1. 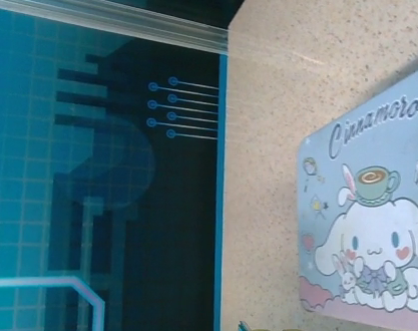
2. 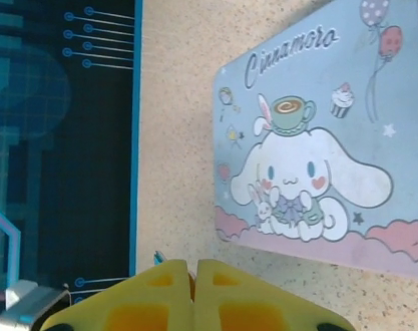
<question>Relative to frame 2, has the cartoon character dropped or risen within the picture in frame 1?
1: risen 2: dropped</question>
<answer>2</answer>
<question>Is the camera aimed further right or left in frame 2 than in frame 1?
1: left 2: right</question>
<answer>2</answer>
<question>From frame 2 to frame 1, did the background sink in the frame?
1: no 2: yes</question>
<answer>2</answer>
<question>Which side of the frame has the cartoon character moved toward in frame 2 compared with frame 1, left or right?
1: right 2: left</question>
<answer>2</answer>
